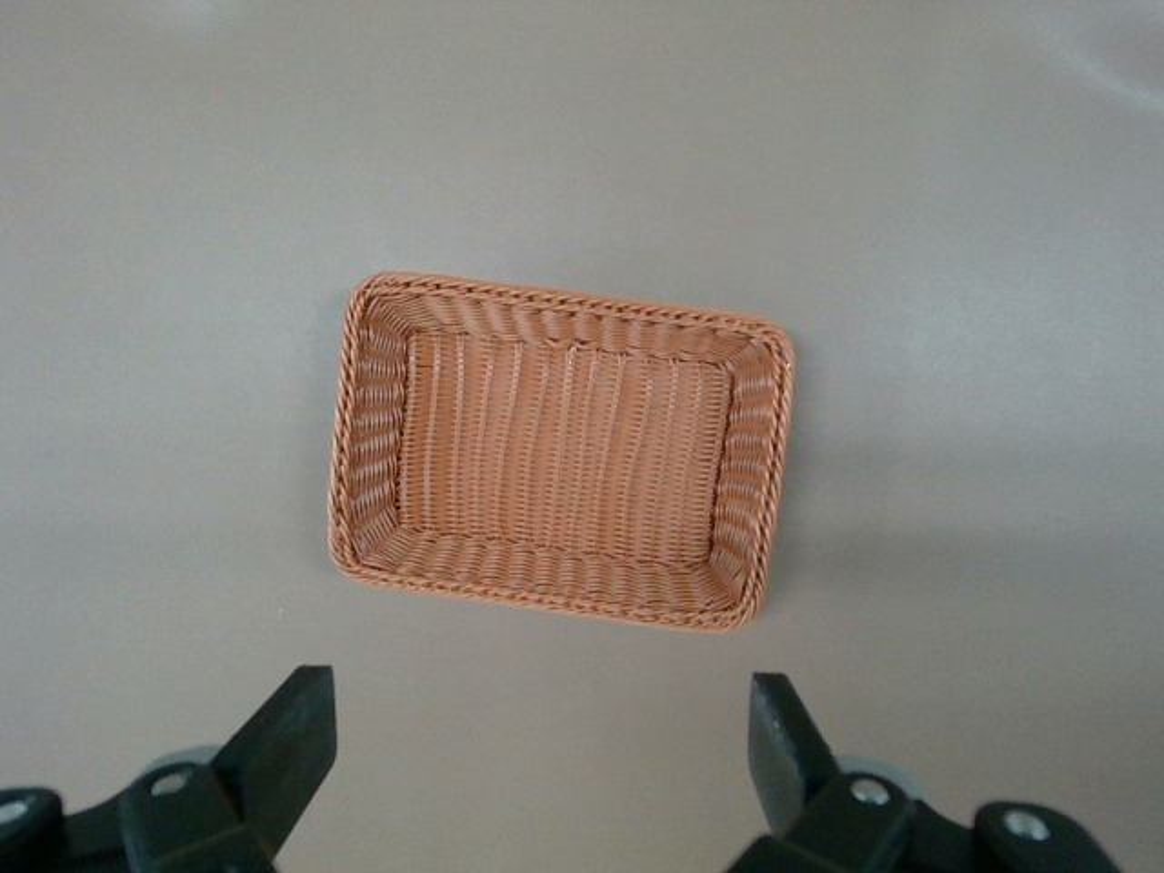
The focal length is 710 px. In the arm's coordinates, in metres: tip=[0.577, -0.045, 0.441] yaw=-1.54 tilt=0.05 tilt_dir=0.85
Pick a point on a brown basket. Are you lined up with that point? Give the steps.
Brown basket: at (561, 448)
Where the gripper would land: (597, 491)
Gap right in the image: about -0.030 m
Gap up in the image: about 0.037 m
Image right, in the arm's axes = (cos(yaw), sin(yaw)) = (cos(-1.54), sin(-1.54)) = (0.031, -1.000)
Image up, in the arm's axes = (-sin(yaw), cos(yaw)) = (1.000, 0.031)
Move = gap right * image right + gap up * image up = -0.030 * (0.031, -1.000) + 0.037 * (1.000, 0.031) = (0.036, 0.031) m
Goal = tip + move = (0.577, -0.045) + (0.036, 0.031) = (0.613, -0.014) m
Distance to move = sqrt(0.036^2 + 0.031^2) = 0.048 m
Lined up (within 0.02 m)? 0.048 >= 0.02, so no
